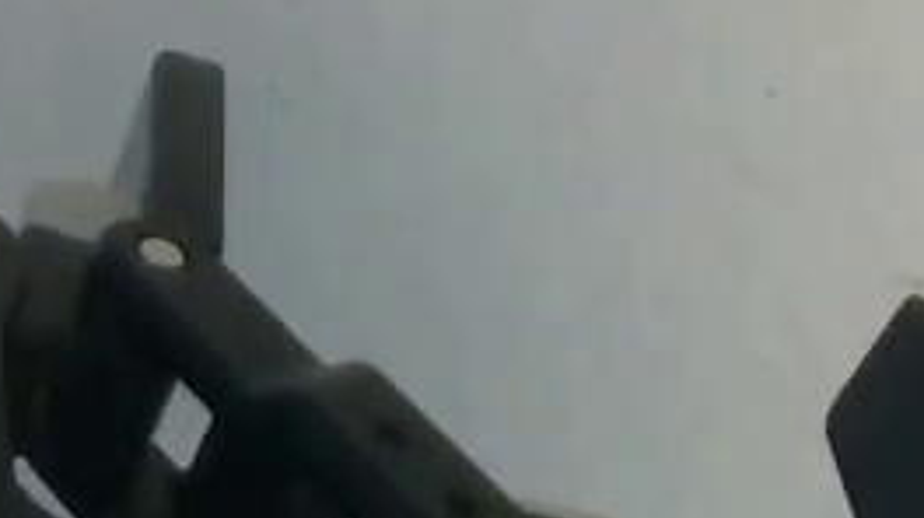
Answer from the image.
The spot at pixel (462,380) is 0.000 meters above the tabletop.
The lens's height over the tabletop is 0.383 meters.
